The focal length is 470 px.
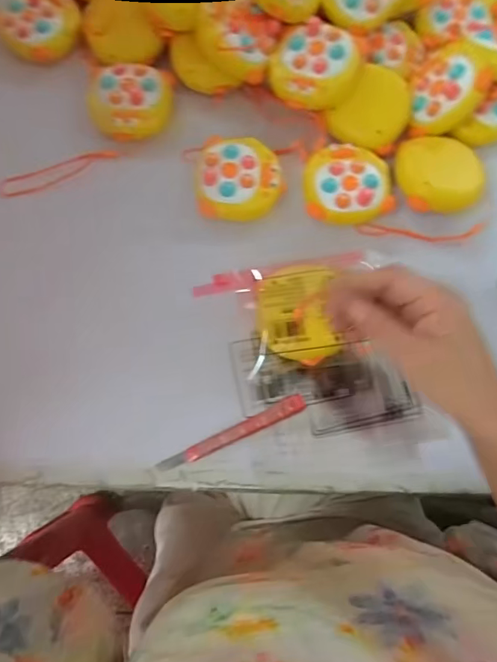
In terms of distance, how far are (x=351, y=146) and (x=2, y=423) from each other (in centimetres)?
45.9

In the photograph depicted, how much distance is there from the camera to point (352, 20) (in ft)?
1.585

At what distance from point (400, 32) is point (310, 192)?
0.221m

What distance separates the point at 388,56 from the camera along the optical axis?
0.506 meters

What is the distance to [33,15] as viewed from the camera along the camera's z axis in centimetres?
49.8

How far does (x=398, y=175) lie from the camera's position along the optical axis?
465 mm

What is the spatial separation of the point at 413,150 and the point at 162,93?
263 millimetres

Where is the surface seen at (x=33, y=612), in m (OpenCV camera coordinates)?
(-0.152, 0.200, 0.331)

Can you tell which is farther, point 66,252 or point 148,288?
point 148,288

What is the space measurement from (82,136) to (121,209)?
0.324ft

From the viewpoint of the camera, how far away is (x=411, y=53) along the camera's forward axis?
50.6 cm

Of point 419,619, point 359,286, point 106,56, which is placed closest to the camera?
point 419,619

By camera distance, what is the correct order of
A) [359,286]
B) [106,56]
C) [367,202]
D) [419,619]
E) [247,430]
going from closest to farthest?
[419,619] < [359,286] < [247,430] < [367,202] < [106,56]

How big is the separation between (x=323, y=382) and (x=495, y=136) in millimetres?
319

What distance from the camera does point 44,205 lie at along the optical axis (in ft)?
1.637

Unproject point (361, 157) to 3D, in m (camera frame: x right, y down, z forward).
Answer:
(0.112, -0.173, 0.464)

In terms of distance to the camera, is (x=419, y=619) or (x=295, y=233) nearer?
(x=419, y=619)

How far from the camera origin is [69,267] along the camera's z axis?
1.745 feet

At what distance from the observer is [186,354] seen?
59.6 cm

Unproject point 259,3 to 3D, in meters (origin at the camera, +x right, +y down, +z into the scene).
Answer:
(0.010, -0.320, 0.456)

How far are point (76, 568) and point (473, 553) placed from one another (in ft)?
3.183

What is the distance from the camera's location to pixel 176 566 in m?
0.497

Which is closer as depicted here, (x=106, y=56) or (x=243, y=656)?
(x=243, y=656)
